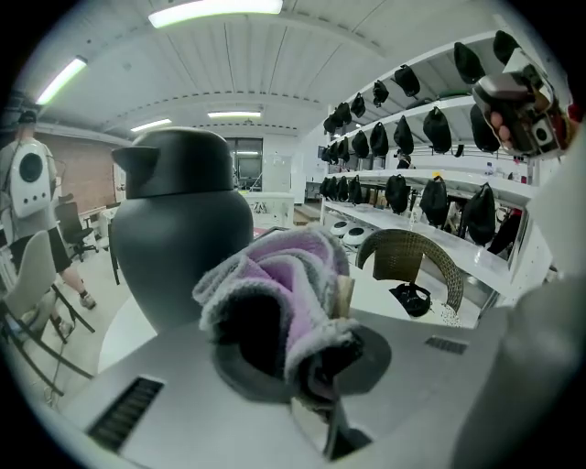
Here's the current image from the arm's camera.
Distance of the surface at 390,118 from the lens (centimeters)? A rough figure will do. 72 cm, roughly.
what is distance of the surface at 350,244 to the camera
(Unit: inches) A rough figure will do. The camera is 58 in from the surface at 350,244.
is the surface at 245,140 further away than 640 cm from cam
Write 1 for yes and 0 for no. 0
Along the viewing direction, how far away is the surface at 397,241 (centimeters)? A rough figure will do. About 61 cm.
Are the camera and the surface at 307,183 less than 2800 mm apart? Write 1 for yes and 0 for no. 0
